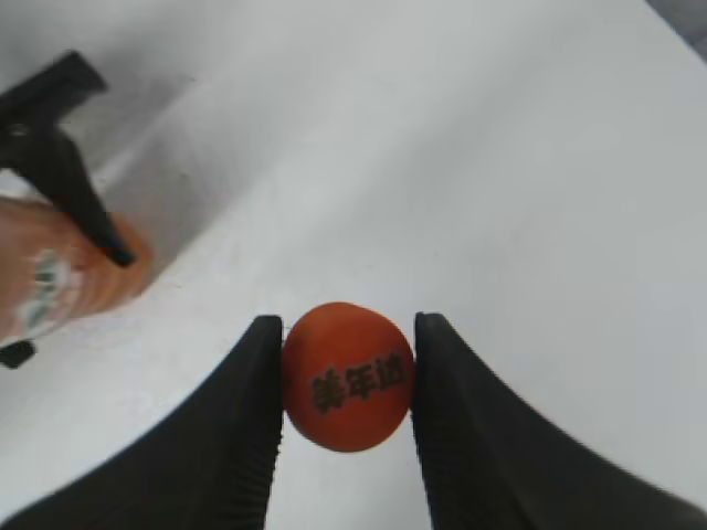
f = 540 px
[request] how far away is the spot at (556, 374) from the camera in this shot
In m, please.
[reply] 0.365 meters
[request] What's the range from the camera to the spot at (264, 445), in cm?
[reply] 9.4 centimeters
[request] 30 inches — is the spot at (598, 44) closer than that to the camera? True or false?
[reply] True
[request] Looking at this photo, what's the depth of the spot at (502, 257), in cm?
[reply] 35.8 centimeters
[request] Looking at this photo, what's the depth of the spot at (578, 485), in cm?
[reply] 6.2 centimeters
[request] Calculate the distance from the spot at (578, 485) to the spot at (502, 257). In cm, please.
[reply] 30.5 centimeters
